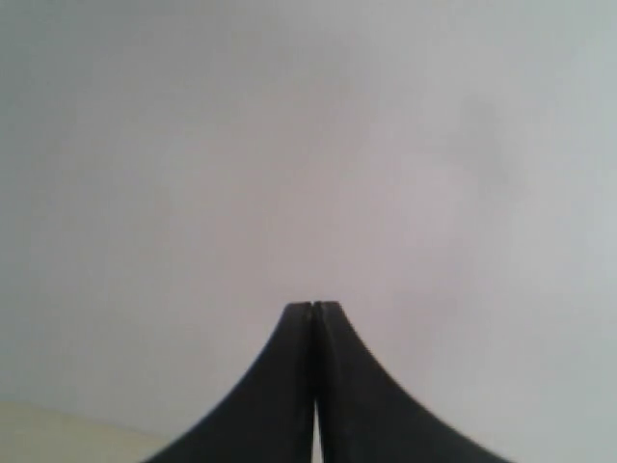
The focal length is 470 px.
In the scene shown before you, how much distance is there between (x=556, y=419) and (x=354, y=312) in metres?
0.35

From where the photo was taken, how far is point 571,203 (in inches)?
24.20

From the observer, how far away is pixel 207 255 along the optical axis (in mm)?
605

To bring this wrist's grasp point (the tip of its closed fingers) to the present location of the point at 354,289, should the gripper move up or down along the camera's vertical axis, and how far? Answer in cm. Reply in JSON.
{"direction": "down", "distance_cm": 7.4}

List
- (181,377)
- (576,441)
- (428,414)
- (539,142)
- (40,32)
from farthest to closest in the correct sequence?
(576,441)
(181,377)
(539,142)
(40,32)
(428,414)

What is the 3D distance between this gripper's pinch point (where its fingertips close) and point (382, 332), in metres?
0.55

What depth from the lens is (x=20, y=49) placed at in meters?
0.53

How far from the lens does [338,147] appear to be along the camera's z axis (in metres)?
0.58

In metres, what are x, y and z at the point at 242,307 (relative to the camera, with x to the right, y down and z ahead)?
(-0.085, 0.128, 0.626)

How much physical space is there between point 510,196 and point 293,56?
32.2 cm

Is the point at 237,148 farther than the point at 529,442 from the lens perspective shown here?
No

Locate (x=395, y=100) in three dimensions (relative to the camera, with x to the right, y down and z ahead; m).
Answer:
(0.106, -0.130, 0.566)

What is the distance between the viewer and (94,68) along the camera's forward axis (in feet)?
1.79

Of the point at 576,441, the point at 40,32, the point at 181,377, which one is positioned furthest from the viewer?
the point at 576,441

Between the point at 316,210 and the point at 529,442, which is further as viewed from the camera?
the point at 529,442

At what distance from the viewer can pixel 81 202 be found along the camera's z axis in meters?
0.57

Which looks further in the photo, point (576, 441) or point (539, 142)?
point (576, 441)

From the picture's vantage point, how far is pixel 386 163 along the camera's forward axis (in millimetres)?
589

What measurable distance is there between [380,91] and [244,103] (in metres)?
0.16

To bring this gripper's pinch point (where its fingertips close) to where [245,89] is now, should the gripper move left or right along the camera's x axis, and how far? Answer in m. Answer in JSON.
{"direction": "left", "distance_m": 0.074}

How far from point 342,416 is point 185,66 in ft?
1.78

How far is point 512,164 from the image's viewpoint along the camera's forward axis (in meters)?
0.59

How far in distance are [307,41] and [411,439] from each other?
537 millimetres

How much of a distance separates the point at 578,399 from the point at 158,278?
62.3 cm

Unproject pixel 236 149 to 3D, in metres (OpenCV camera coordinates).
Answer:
(-0.086, -0.075, 0.581)

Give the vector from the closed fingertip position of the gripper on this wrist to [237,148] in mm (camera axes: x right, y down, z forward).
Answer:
(-86, -108, 461)

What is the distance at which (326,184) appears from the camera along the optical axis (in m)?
0.60
